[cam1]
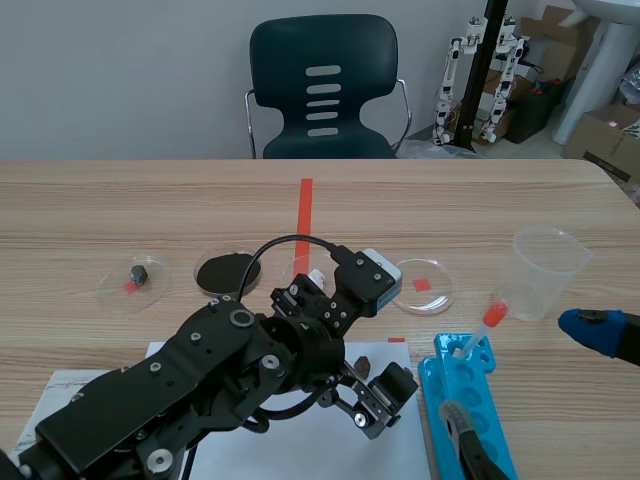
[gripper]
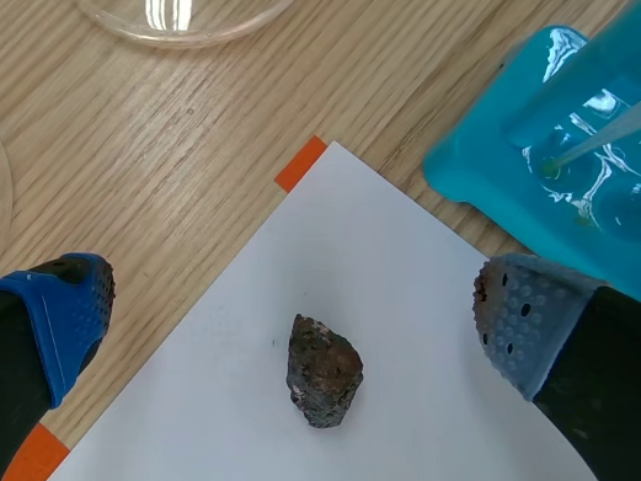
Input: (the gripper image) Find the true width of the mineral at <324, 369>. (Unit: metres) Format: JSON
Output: {"result_m": 0.019}
